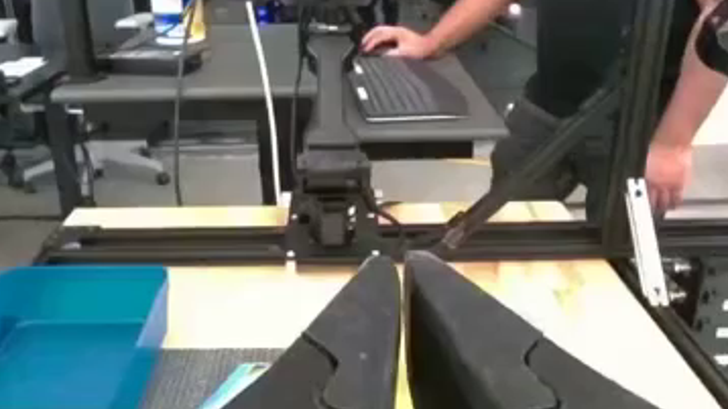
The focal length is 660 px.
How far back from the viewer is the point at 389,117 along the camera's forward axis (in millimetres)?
1154

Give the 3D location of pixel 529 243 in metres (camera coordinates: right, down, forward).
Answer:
(0.217, 0.050, 0.883)

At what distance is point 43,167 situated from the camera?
10.608 ft

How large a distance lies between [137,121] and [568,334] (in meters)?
0.77

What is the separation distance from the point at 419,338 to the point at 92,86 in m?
1.15

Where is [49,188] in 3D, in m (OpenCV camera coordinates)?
(-1.572, -0.081, 3.209)

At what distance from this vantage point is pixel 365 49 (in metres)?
1.54

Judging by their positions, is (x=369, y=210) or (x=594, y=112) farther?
(x=369, y=210)

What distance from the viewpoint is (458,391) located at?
0.262 ft

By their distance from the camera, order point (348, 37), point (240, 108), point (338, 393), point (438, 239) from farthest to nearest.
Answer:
point (240, 108) → point (348, 37) → point (438, 239) → point (338, 393)

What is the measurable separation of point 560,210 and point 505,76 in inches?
119.53

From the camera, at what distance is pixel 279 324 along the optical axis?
0.73 meters

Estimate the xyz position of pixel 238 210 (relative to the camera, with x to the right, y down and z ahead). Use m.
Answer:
(-0.187, 0.008, 0.976)

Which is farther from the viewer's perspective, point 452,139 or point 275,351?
point 452,139

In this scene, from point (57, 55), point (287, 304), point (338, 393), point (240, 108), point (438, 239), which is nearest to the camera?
point (338, 393)

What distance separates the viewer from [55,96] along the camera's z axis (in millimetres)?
1089

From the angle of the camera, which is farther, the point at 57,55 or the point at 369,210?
the point at 57,55

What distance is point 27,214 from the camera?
2.95 m

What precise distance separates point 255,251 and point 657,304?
19.12 inches

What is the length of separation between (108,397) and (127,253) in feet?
0.87

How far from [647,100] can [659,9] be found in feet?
0.34

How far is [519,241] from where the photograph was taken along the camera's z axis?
88.2 cm

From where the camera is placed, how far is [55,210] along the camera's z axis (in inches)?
117.06
